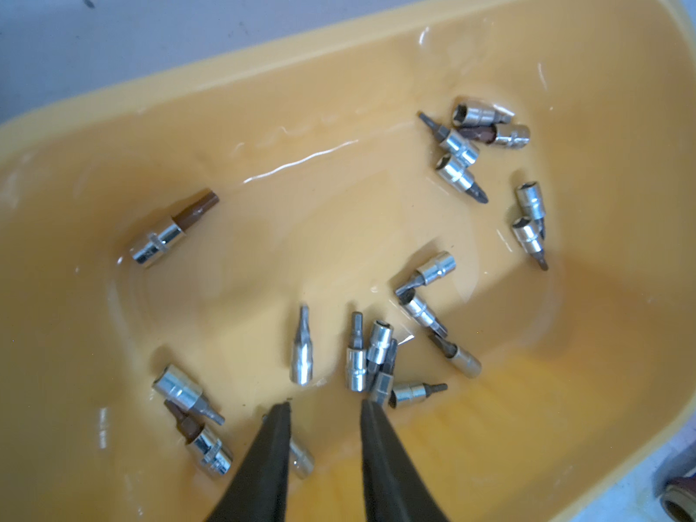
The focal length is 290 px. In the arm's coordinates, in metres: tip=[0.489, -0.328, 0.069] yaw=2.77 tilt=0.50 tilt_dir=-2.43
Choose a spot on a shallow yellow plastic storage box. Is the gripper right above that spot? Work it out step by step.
Shallow yellow plastic storage box: at (558, 405)
Where the gripper would land: (302, 366)
Offset right in the picture ≈ 0.115 m
Offset up in the picture ≈ -0.016 m
Picture right, in the arm's axes = (cos(yaw), sin(yaw)) = (cos(2.77), sin(2.77)) = (-0.932, 0.363)
Picture up, in the arm's axes = (-sin(yaw), cos(yaw)) = (-0.363, -0.932)
Move = offset right × picture right + offset up × picture up = 0.115 × (-0.932, 0.363) + (-0.016) × (-0.363, -0.932) = (-0.101, 0.057) m
New position = tip + move = (0.489, -0.328) + (-0.101, 0.057) = (0.388, -0.271) m
Distance to move = √((-0.101)² + 0.057²) = 0.116 m
Lined up (within 0.02 m)? 0.116 ≥ 0.02, so no
